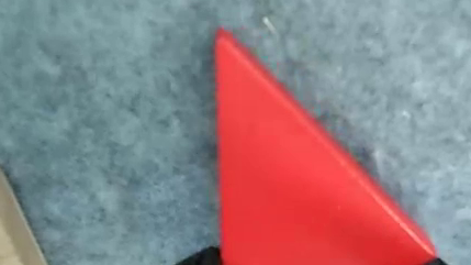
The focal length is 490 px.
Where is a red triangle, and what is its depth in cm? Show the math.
Pixel: (315, 239)
Endpoints: (221, 215), (400, 210)
Apparent size = sqrt((400 - 221)^2 + (215 - 210)^2) = 179 px
True size: about 3.9 cm
Distance = focal length * true size / apparent size = 490 * 3.9 / 179 = 10.7 cm
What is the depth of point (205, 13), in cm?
10.0
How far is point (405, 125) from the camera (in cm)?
10.8
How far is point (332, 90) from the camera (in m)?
0.106
